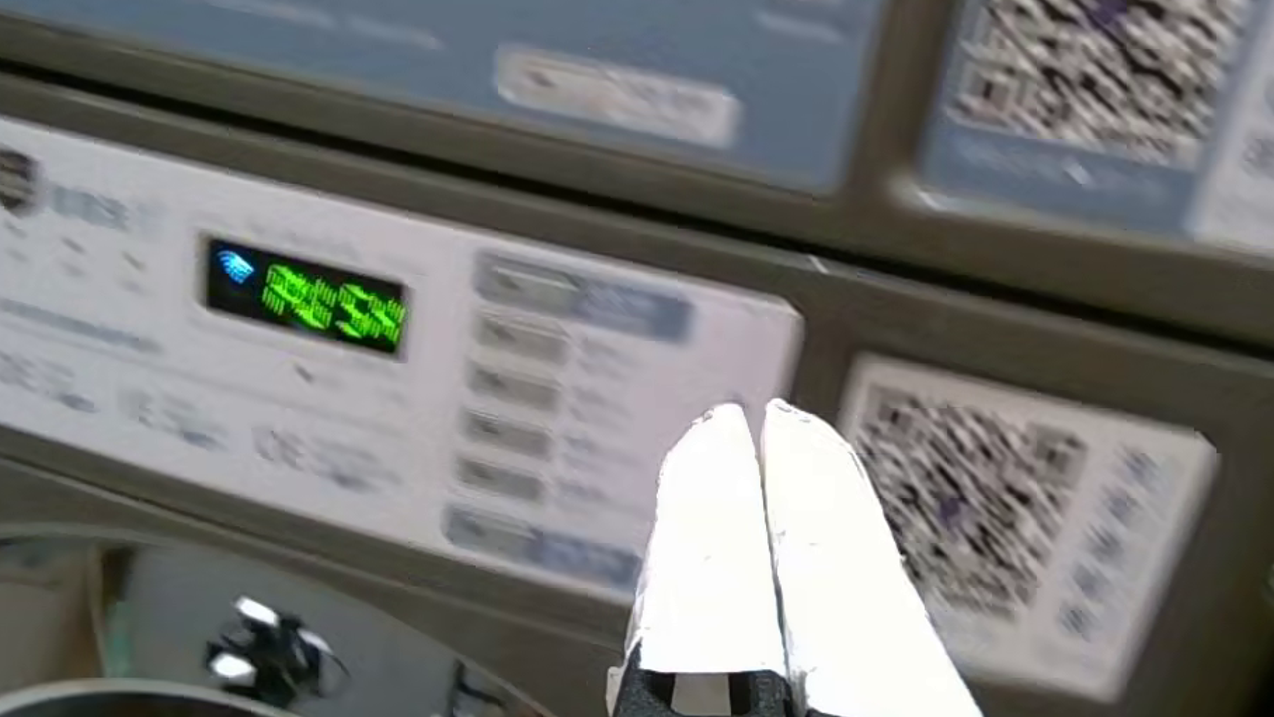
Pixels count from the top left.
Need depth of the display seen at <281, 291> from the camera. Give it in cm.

Somewhere near 28.4 centimeters.

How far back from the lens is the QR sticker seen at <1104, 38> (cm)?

Roughly 22.4 centimeters.

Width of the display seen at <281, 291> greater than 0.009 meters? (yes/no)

yes

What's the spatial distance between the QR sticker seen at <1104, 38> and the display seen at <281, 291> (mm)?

Straight line: 242 millimeters.

